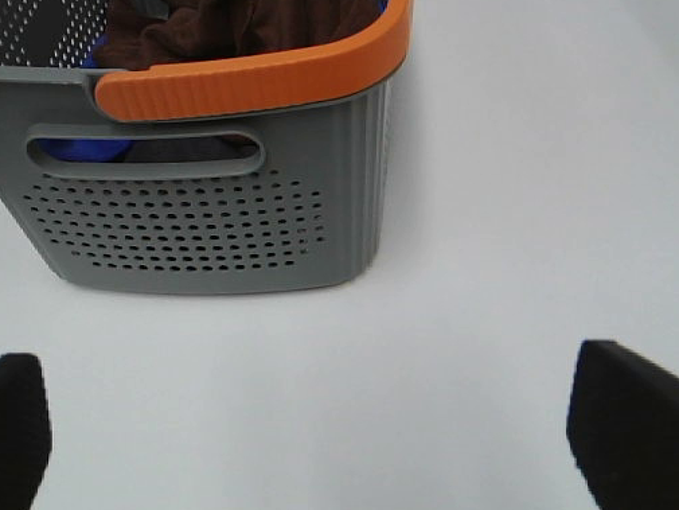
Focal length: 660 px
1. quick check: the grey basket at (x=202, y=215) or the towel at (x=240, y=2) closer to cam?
The grey basket
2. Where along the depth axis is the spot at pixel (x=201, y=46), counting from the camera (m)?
About 0.483 metres
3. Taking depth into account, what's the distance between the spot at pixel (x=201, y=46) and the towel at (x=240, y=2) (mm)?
About 47 millimetres
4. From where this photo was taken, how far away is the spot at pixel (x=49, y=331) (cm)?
About 42.7 centimetres
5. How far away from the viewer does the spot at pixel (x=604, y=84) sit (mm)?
About 556 millimetres
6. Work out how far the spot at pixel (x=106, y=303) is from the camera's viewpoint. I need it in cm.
About 43.9 centimetres
